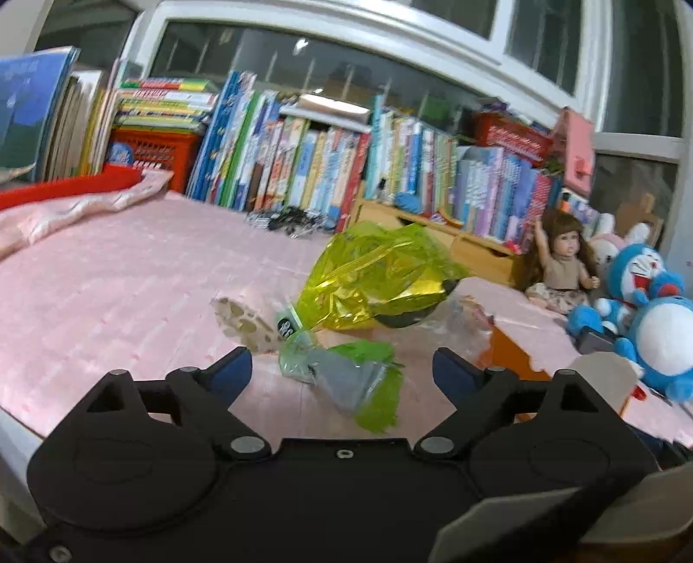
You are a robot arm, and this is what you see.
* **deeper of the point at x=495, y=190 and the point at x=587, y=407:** The point at x=495, y=190.
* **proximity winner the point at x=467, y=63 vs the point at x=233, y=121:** The point at x=233, y=121.
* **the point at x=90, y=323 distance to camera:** 0.18 metres.
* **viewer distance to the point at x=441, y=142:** 0.73 metres.
